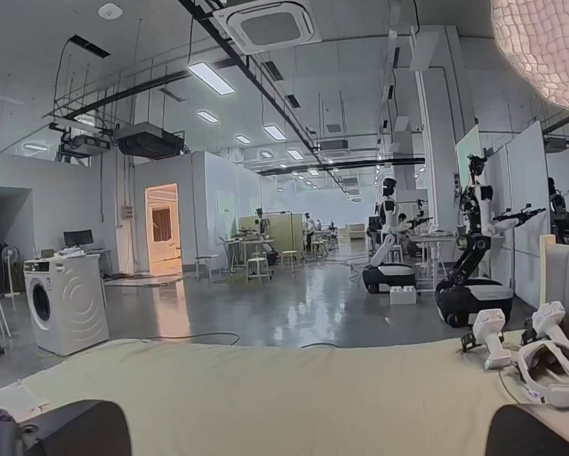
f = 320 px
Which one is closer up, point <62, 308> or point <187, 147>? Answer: Point <62, 308>
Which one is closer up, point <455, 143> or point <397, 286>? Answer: Point <397, 286>
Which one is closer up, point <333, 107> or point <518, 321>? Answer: Point <518, 321>
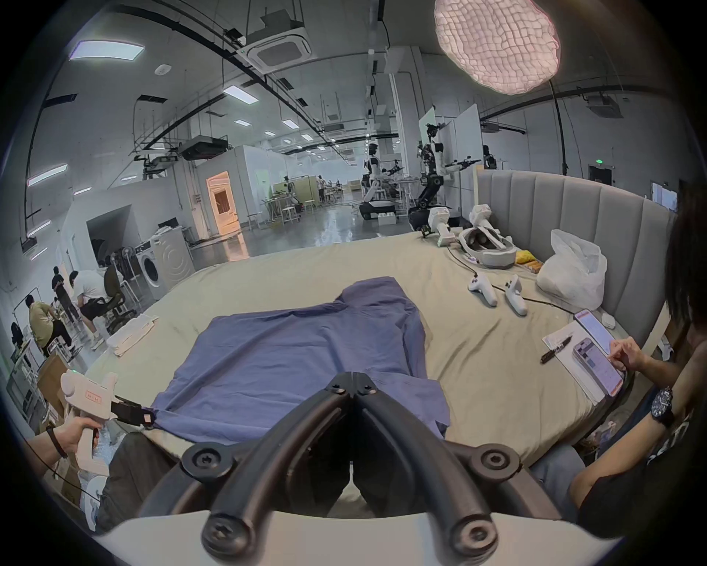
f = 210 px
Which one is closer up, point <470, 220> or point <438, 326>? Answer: Point <438, 326>
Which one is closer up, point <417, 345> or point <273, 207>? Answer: Point <417, 345>
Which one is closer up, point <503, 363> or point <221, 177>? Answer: Point <503, 363>
